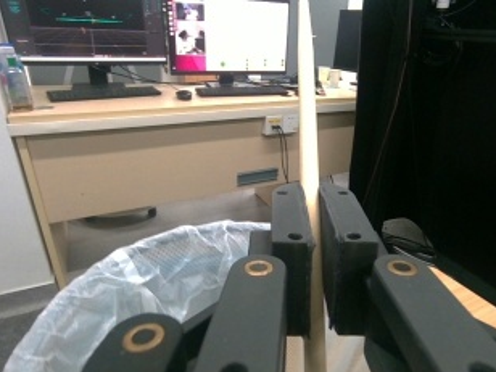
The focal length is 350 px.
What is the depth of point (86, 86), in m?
1.583
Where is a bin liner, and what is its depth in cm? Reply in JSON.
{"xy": [161, 276], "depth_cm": 28.7}
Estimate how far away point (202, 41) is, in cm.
166.3
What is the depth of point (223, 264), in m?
0.310
